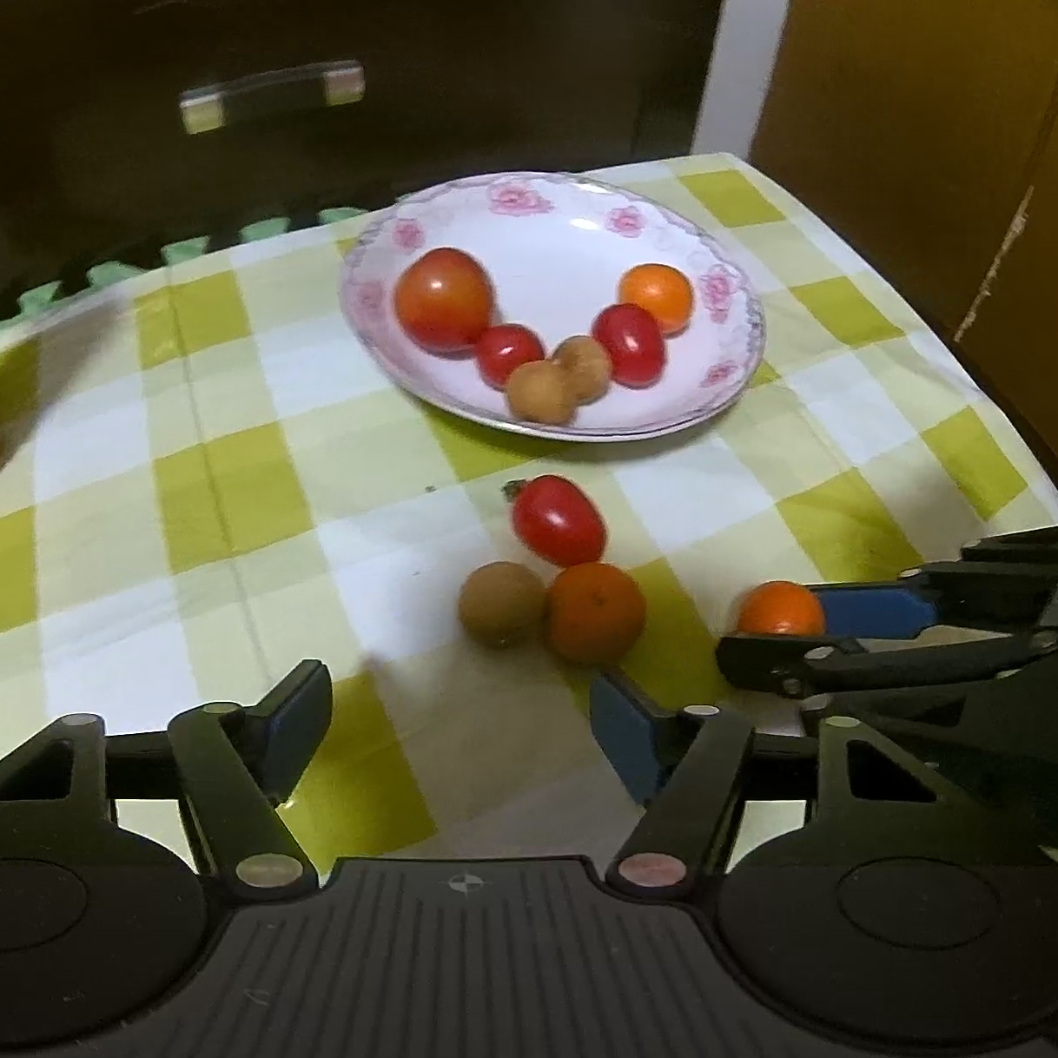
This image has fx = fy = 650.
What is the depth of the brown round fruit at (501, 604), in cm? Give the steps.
Actual span ≈ 2.7 cm
Endpoints: (458, 604), (545, 604)
Span in pixels = 545 − 458 = 87 px
Distance from the camera = focal length × actual span / span in pixels = 650 × 2.7 / 87 = 20.2 cm
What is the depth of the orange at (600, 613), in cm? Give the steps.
Actual span ≈ 3.1 cm
Endpoints: (548, 611), (644, 615)
Span in pixels = √((644 − 548)² + (615 − 611)²) = 96 px
Distance from the camera = focal length × actual span / span in pixels = 650 × 3.1 / 96 = 21.0 cm
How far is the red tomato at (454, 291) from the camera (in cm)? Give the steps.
Actual span ≈ 4.0 cm
Endpoints: (409, 337), (480, 266)
Span in pixels = √((480 − 409)² + (337 − 266)²) = 100 px
Distance from the camera = focal length × actual span / span in pixels = 650 × 4.0 / 100 = 26.0 cm
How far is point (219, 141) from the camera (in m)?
0.281
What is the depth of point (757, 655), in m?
0.174
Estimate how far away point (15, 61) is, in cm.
19.3
